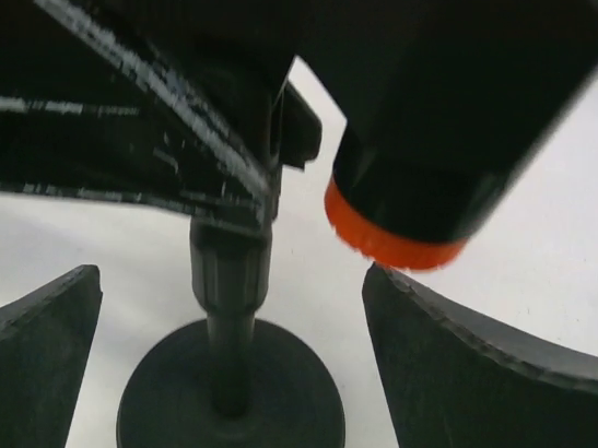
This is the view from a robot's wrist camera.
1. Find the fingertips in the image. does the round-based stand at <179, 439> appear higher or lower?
In the image, the round-based stand at <179, 439> appears lower than the fingertips.
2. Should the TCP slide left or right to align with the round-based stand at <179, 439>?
The round-based stand at <179, 439>? left.
